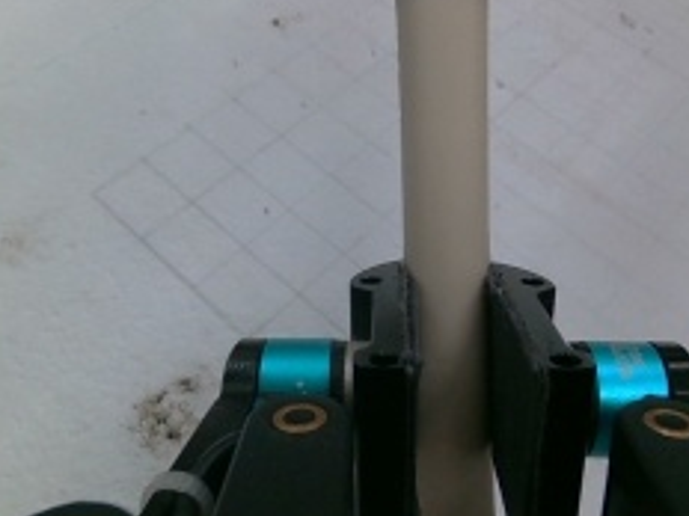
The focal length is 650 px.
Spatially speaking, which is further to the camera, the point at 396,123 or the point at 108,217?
the point at 396,123

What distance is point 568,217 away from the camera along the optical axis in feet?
0.701

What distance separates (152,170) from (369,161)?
0.071 meters

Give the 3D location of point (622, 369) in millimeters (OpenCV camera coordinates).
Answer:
(34, 13, 75)

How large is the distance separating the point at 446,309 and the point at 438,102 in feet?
0.102

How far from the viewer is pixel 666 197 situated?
0.221 m

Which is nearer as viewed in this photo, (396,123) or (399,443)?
(399,443)

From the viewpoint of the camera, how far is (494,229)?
0.210 metres

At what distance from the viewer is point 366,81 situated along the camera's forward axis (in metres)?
0.242

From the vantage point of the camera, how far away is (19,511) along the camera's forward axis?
0.159 meters

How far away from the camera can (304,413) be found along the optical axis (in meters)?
0.072

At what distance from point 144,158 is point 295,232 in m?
0.057

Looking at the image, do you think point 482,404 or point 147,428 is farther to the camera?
point 147,428

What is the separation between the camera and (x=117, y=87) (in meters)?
0.234

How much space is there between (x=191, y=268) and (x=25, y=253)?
4.9 centimetres

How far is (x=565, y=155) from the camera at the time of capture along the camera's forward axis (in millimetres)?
228

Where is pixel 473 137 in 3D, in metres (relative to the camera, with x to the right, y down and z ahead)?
(0.019, -0.018, 0.095)

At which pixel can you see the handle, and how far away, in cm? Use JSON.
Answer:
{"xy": [441, 200], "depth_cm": 9.5}
